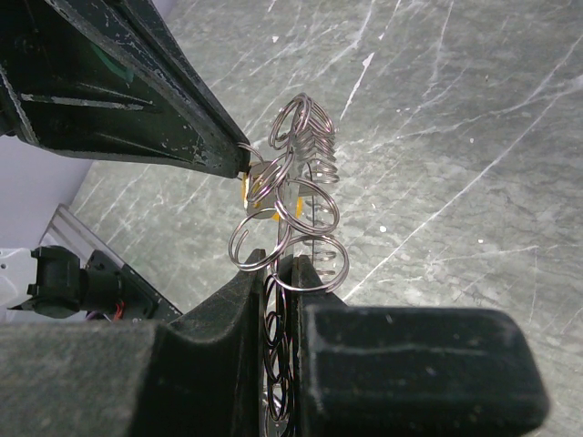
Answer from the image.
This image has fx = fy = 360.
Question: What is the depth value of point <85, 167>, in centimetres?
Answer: 75.4

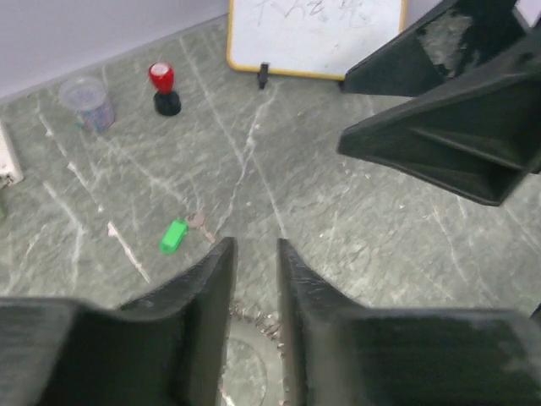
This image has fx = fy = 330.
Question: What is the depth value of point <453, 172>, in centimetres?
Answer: 16.1

